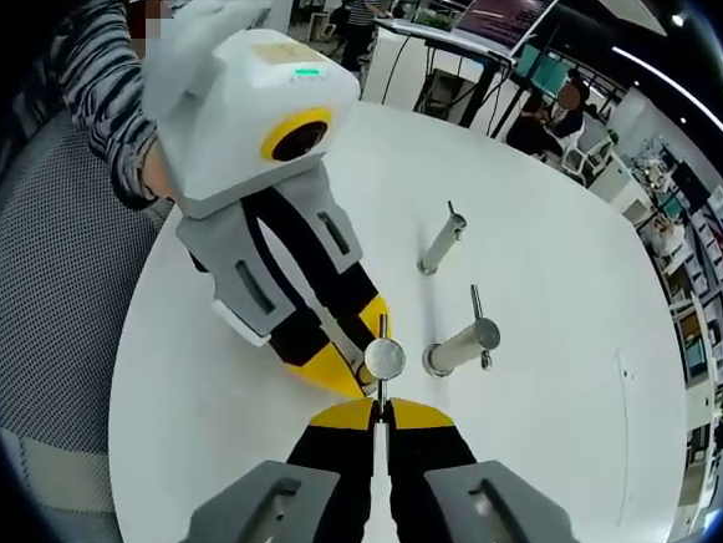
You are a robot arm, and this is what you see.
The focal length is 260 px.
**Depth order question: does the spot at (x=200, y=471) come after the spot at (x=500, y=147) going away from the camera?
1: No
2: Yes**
1

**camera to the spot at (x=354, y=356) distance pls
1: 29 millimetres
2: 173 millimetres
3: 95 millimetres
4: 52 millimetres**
2

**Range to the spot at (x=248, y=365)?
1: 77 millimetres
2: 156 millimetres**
2

